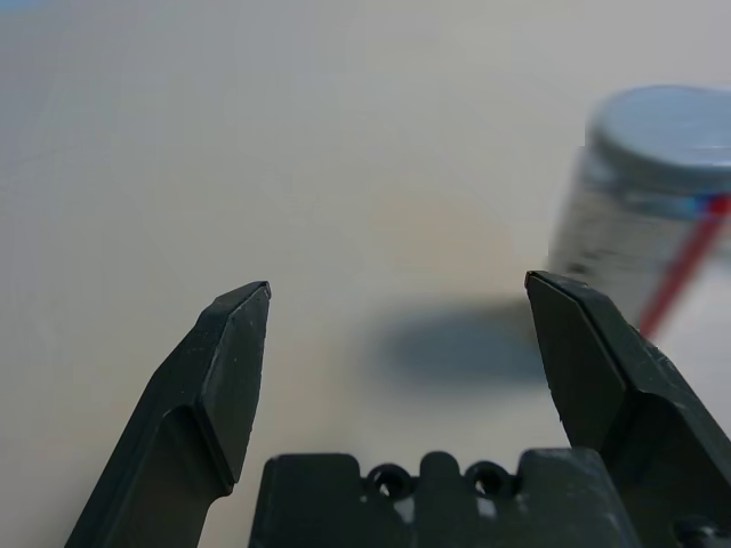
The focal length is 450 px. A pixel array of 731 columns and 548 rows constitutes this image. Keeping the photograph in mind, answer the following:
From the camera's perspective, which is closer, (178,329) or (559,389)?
(559,389)

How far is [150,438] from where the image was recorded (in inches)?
2.74

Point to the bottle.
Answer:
[657,218]

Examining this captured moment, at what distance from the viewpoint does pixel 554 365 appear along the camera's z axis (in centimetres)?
10.5

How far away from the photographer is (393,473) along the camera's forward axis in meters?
0.063

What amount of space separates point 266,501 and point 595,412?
2.48 inches

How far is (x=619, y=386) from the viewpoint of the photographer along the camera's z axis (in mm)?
78

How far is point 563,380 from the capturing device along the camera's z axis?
10.0cm

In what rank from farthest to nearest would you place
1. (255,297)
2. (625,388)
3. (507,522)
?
1. (255,297)
2. (625,388)
3. (507,522)

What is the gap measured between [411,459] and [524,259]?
0.439 feet

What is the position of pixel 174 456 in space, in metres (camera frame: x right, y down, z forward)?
(-0.032, 0.030, 0.075)

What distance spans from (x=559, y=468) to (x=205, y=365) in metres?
0.062

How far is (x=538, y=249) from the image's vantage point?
26.5 cm

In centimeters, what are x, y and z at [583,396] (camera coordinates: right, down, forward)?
(4.4, 2.4, 9.1)

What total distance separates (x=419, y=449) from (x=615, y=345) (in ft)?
0.430

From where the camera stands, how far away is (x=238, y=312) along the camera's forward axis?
100 mm

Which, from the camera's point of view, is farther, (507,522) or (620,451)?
(620,451)

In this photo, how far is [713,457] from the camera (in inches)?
2.52
